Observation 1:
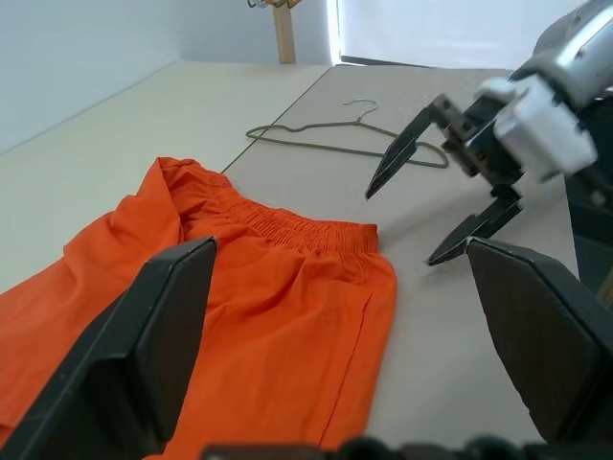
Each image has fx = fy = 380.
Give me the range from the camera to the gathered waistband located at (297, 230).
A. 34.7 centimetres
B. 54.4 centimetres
A. 34.7 centimetres
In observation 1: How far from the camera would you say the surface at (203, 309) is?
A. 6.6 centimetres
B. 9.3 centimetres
B. 9.3 centimetres
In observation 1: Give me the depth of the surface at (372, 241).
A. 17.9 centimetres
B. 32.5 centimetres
B. 32.5 centimetres
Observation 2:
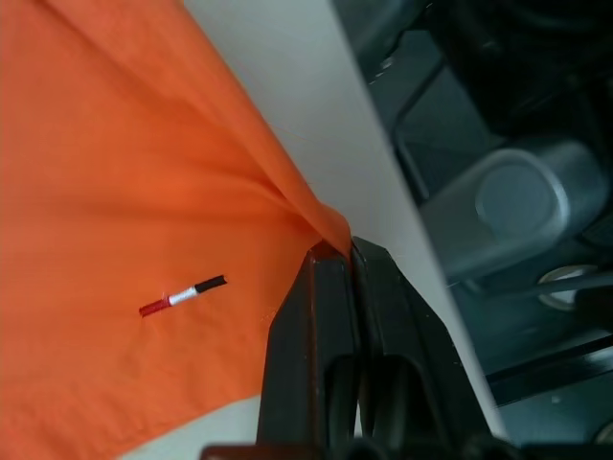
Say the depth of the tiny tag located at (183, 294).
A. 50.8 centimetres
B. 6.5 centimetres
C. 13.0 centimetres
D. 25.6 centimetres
C. 13.0 centimetres
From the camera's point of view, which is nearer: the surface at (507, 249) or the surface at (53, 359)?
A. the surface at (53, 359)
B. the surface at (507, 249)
A. the surface at (53, 359)
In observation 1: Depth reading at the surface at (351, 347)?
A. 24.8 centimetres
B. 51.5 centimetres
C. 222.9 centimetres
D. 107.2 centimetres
A. 24.8 centimetres
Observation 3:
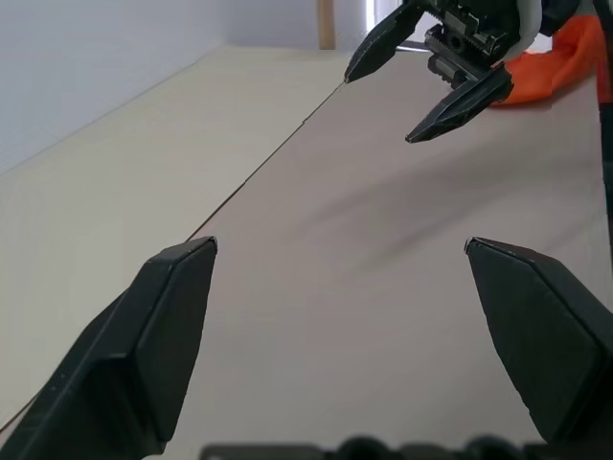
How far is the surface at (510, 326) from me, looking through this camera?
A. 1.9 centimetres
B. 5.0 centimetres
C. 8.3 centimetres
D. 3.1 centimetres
C. 8.3 centimetres
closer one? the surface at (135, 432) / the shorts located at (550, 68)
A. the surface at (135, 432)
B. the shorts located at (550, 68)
A. the surface at (135, 432)
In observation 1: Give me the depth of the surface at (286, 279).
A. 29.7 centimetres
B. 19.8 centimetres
A. 29.7 centimetres
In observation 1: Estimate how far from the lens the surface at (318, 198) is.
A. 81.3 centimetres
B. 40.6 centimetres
B. 40.6 centimetres
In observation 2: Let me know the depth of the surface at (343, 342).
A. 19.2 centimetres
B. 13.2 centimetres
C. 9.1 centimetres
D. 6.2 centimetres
D. 6.2 centimetres
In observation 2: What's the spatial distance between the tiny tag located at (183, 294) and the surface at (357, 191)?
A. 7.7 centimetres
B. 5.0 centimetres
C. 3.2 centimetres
A. 7.7 centimetres
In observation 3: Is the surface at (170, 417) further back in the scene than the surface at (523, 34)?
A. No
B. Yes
A. No
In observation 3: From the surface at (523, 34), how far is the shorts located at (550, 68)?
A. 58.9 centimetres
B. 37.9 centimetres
B. 37.9 centimetres
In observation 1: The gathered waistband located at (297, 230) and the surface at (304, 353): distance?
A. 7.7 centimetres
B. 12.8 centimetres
B. 12.8 centimetres
